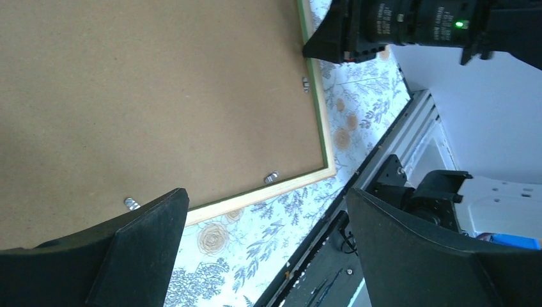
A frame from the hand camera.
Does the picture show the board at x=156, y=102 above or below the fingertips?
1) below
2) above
2
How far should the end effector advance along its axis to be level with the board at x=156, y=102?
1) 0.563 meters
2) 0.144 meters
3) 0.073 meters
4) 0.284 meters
2
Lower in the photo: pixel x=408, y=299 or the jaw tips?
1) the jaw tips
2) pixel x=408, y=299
2
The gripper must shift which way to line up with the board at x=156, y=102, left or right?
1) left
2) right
1
